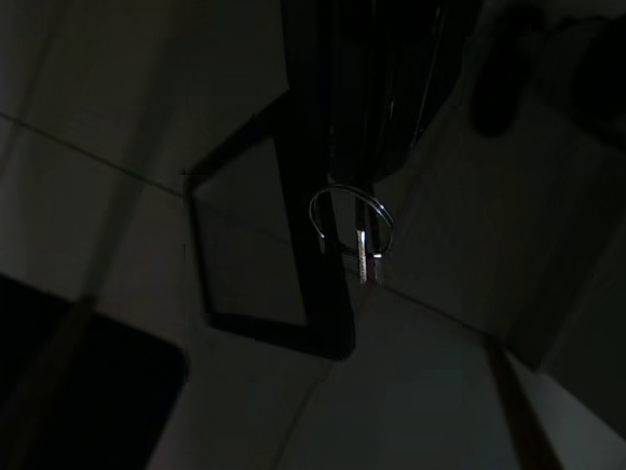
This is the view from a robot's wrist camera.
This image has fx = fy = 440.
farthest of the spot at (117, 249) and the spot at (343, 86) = spot at (117, 249)
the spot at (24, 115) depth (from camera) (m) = 0.669
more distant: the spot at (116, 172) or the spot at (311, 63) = spot at (116, 172)
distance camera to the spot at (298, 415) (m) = 0.718
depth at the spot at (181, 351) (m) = 0.701
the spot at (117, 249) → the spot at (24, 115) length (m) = 0.246
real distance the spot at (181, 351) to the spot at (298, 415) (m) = 0.214
